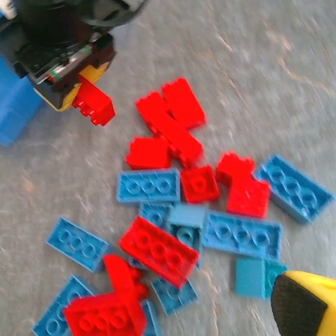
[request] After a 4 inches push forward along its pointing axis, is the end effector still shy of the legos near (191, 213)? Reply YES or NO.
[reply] YES
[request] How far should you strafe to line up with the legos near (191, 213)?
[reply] 2.1 inches to the right
